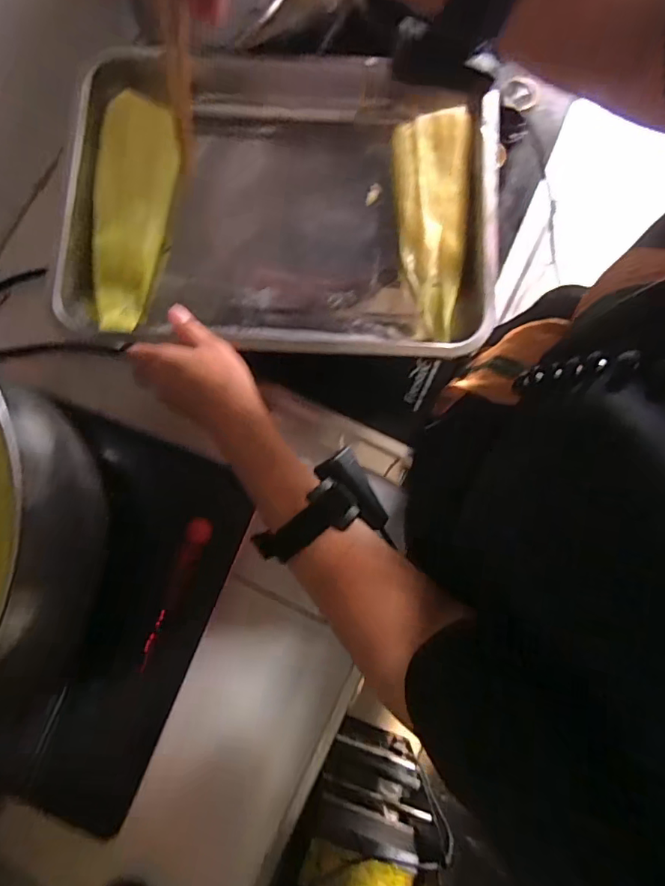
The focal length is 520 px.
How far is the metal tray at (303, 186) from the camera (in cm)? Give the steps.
Endpoints: (64, 202), (498, 202)
True size ≈ 41.2 cm
Size in the image = 498 − 64 = 434 px
Distance = focal length × true size / size in the image = 520 × 41.2 / 434 = 49.4 cm
